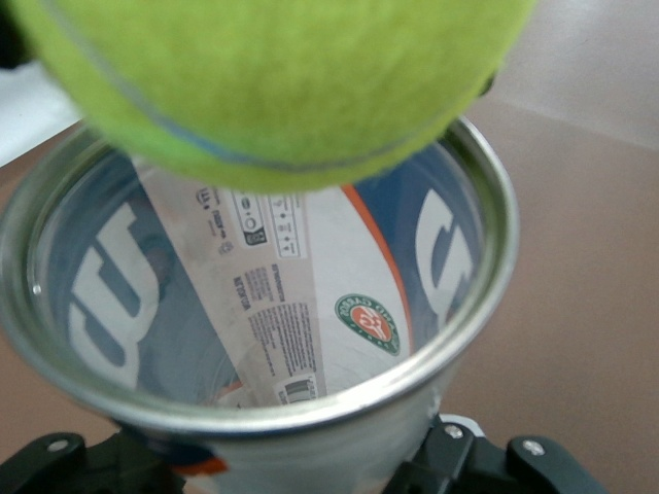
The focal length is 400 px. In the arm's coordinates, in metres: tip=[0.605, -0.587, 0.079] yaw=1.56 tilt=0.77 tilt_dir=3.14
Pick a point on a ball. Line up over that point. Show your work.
Ball: pixel (279, 83)
Spot straight below the gripper: (307, 402)
Gap right in the image: about 0.005 m (as if seen from straight overhead; perspective puts the point's pixel left of the landing spot)
Gap up in the image: about 0.003 m
Image right, in the arm's axes = (cos(yaw), sin(yaw)) = (cos(1.56), sin(1.56)) = (0.011, 1.000)
Image up, in the arm's axes = (-sin(yaw), cos(yaw)) = (-1.000, 0.011)
Move = gap right * image right + gap up * image up = 0.005 * (0.011, 1.000) + 0.003 * (-1.000, 0.011) = (-0.003, 0.005) m
Goal = tip + move = (0.605, -0.587) + (-0.003, 0.005) = (0.602, -0.582) m
Distance to move = sqrt((-0.003)^2 + 0.005^2) = 0.006 m
Lined up to begin with (within 0.02 m)? 0.006 < 0.02, so yes
